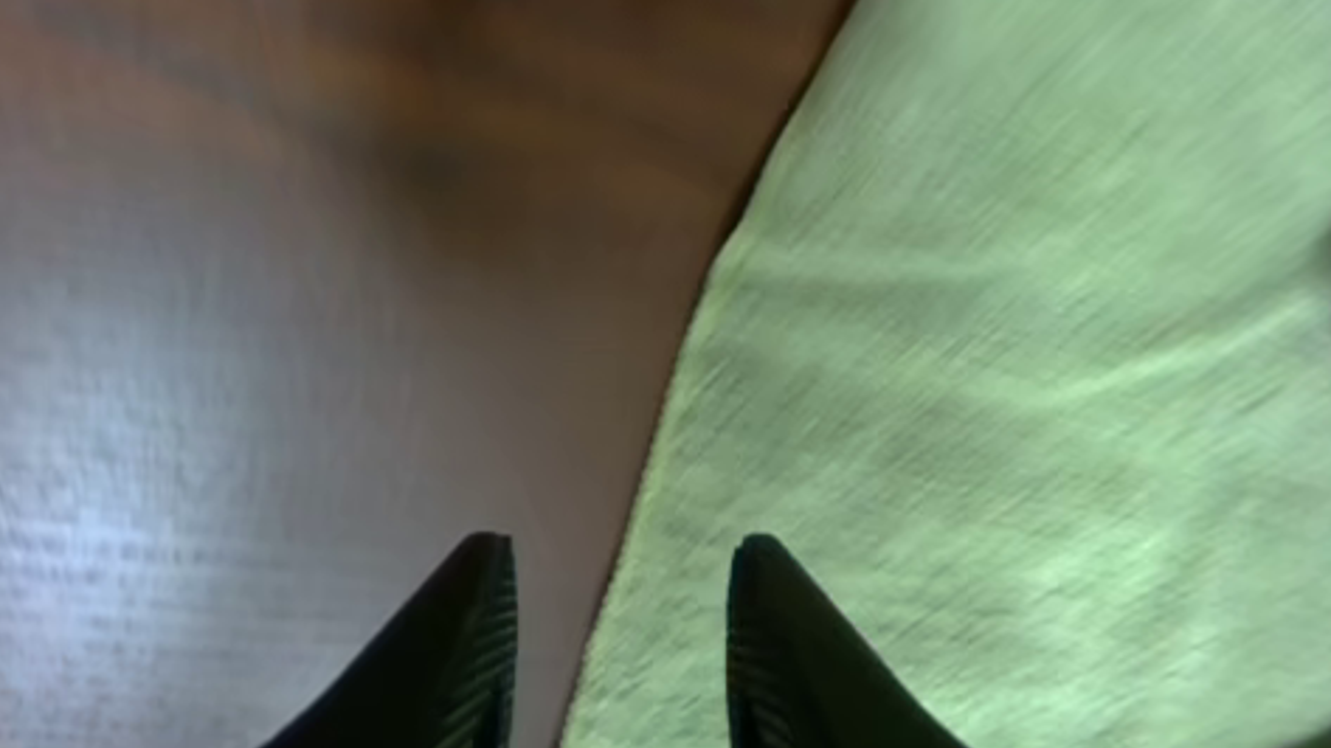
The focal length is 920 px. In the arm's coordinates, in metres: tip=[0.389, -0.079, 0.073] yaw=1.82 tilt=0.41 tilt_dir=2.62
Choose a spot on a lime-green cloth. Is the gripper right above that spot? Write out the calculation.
Lime-green cloth: at (1042, 395)
Spot straight below the gripper: (482, 364)
Gap right in the picture ≈ 0.129 m
Gap up in the picture ≈ -0.015 m
Picture right, in the arm's axes = (cos(yaw), sin(yaw)) = (cos(1.82), sin(1.82)) = (-0.247, 0.969)
Picture up, in the arm's axes = (-sin(yaw), cos(yaw)) = (-0.969, -0.247)
Move = gap right × picture right + gap up × picture up = 0.129 × (-0.247, 0.969) + (-0.015) × (-0.969, -0.247) = (-0.017, 0.129) m
Target = tip + move = (0.389, -0.079) + (-0.017, 0.129) = (0.372, 0.050) m
Length of the move = √((-0.017)² + 0.129²) = 0.130 m
Lined up (within 0.02 m)? 0.130 ≥ 0.02, so no
